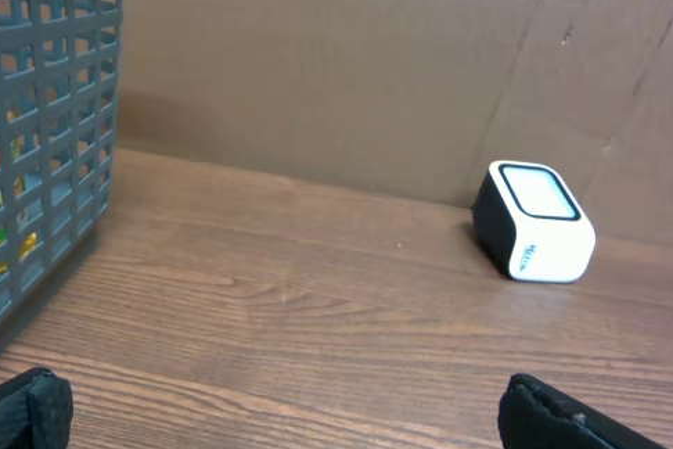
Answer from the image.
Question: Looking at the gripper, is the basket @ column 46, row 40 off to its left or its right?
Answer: Left

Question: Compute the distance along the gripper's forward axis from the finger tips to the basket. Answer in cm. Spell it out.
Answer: Twenty centimetres

